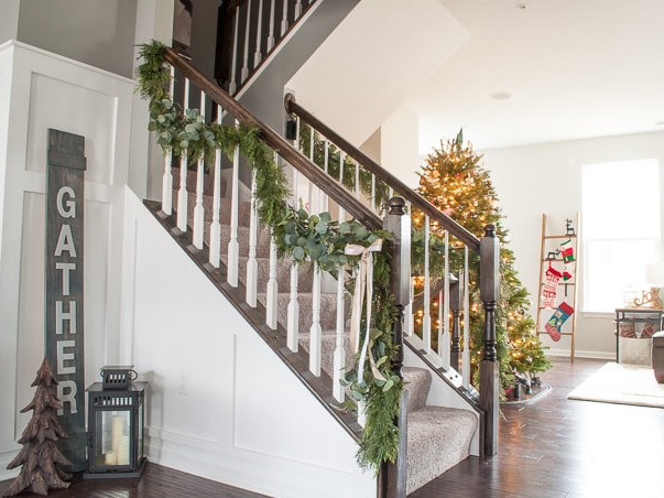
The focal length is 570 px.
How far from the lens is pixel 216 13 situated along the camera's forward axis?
5575 mm

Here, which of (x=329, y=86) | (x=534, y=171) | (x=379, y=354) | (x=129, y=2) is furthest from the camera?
(x=534, y=171)

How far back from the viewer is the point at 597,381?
19.4ft

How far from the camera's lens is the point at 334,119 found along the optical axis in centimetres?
486

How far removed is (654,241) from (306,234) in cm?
711

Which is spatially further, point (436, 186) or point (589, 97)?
point (589, 97)

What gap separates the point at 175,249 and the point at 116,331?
2.01 feet

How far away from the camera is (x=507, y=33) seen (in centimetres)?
498

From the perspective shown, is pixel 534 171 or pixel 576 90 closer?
pixel 576 90

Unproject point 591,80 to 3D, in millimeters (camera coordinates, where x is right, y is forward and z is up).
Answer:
(2755, 6035, 1780)

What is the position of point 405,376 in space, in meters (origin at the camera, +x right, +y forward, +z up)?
(0.41, 3.21, -0.71)

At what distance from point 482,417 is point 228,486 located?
4.76 feet

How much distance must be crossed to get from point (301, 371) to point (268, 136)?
1095 millimetres

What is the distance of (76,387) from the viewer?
9.56ft

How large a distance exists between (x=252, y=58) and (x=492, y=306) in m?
2.97

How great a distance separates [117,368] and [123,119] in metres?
1.39

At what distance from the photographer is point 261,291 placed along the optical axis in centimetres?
325

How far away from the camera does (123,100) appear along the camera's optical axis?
3259 millimetres

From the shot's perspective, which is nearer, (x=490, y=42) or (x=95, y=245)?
(x=95, y=245)

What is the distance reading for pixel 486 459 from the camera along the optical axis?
3.11 metres

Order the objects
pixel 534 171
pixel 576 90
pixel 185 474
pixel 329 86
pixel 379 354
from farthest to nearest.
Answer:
pixel 534 171
pixel 576 90
pixel 329 86
pixel 185 474
pixel 379 354

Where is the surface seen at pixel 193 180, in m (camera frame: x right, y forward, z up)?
(-1.00, 4.15, 0.50)

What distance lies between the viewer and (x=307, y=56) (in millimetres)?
4118
